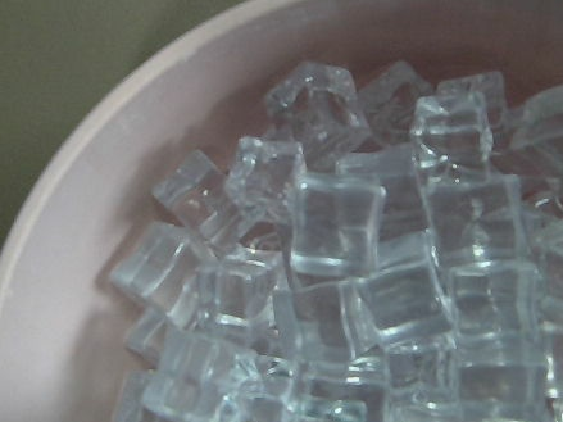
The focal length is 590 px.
Which is the more faraway one, the spot at 244,194 or the spot at 117,329? -> the spot at 117,329
I'd like the distance from the camera to the spot at 302,282. -> roughly 6.5 in
Is the spot at 60,377 in excess of 3.8 in from the lens? -> yes
The spot at 210,128 — depth? -> roughly 6.9 in
Does the spot at 90,345 fall at a range of less than 4 in from the camera? -> no
What's the distance to the spot at 499,186 from the camera position? -> roughly 6.3 in
